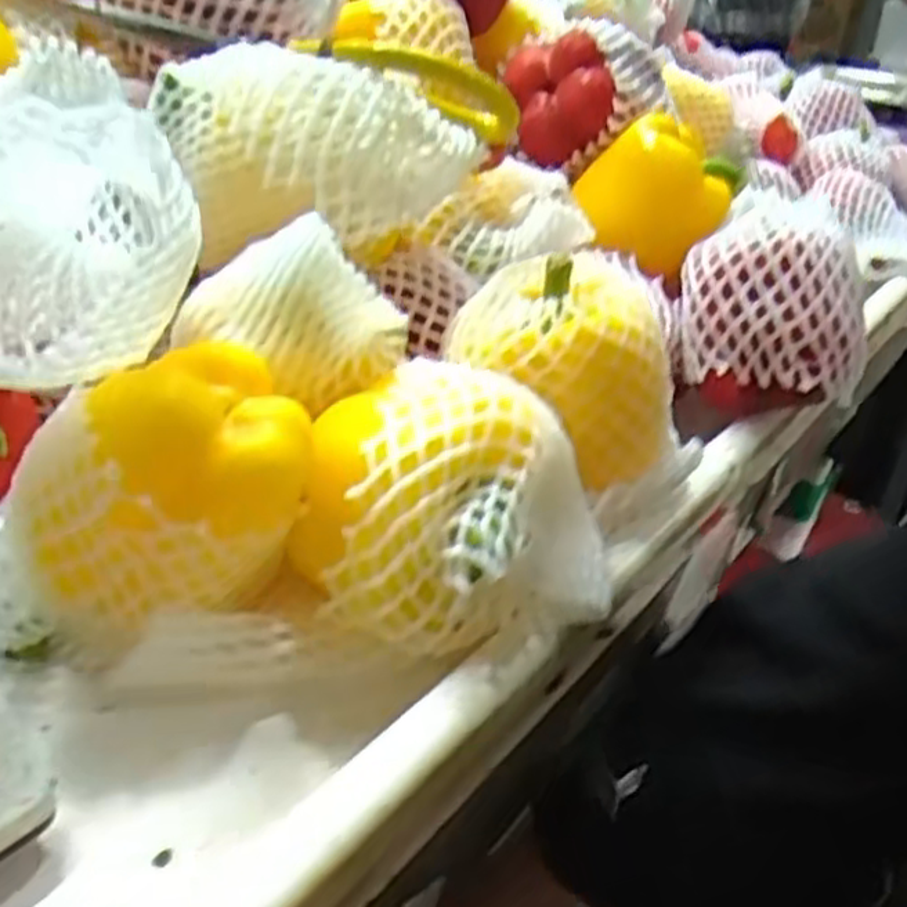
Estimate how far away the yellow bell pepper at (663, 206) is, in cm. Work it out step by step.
Endpoints: (694, 134), (598, 246)
Physical span ≈ 8.4 cm
Span in the image = √((694 − 598)² + (246 − 134)²) = 148 px
Focal length ≈ 930 px
Distance = focal length × physical span / span in the image = 930 × 8.4 / 148 = 52.8 cm
